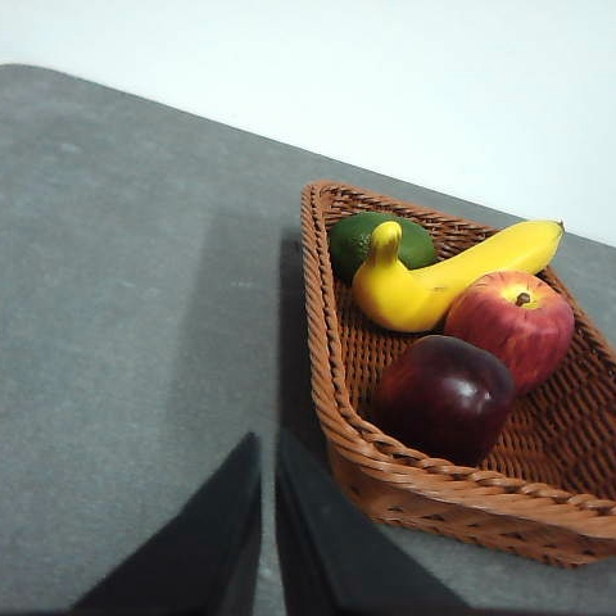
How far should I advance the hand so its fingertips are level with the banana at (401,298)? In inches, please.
9.0in or so.
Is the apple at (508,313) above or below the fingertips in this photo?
The apple at (508,313) appears above the fingertips in the photo.
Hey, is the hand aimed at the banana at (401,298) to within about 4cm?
no
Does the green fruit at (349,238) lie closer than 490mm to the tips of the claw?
yes
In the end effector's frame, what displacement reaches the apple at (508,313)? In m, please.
The gripper should go 0.135m to the right, 0.048m down and 0.205m forward.
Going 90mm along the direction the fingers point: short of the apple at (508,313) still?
yes
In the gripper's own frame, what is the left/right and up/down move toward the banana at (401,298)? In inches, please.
Move 3.1in to the right and 1.8in down.
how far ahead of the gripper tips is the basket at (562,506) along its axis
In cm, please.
7.9cm more.
